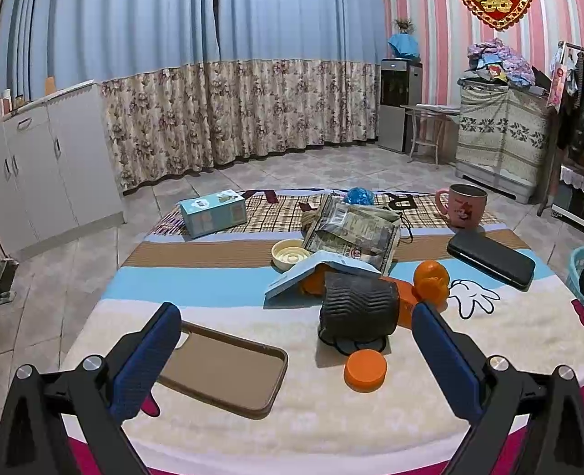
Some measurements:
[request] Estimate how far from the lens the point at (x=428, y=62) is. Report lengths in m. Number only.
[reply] 2.328
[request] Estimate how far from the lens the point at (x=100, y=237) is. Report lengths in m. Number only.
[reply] 1.455
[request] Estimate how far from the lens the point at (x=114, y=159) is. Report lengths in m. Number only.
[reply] 1.843
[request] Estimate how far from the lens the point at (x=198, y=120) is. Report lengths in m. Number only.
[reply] 2.132
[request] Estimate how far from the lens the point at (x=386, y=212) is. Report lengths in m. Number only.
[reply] 0.438
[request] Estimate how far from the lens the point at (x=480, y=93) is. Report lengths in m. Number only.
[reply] 1.642
